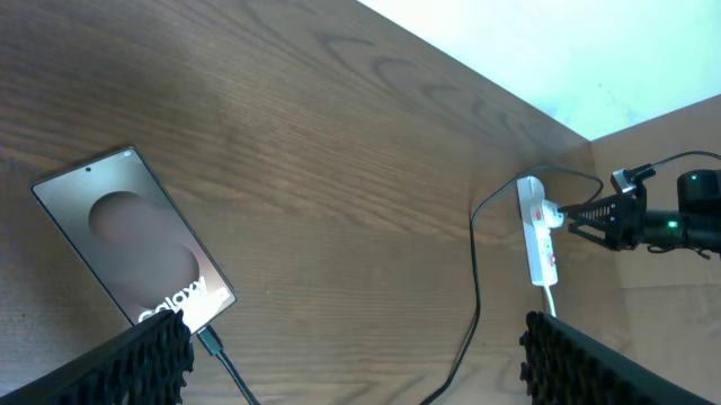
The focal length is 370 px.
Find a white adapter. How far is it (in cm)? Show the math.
Pixel: (542, 217)
Endpoints: (536, 178), (553, 284)
Size in pixels = √((553 − 536)² + (284 − 178)²) = 107 px
Physical size ≈ 20.1 cm
Distance = focal length × physical size / size in pixels = 370 × 20.1 / 107 = 69.5 cm
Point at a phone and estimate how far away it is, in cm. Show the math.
Pixel: (106, 201)
Endpoints: (81, 167), (196, 331)
Size in pixels = √((196 − 81)² + (331 − 167)²) = 200 px
Physical size ≈ 16.0 cm
Distance = focal length × physical size / size in pixels = 370 × 16.0 / 200 = 29.6 cm
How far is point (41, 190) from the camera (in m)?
0.266
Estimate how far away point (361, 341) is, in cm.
41.3
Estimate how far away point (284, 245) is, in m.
0.385
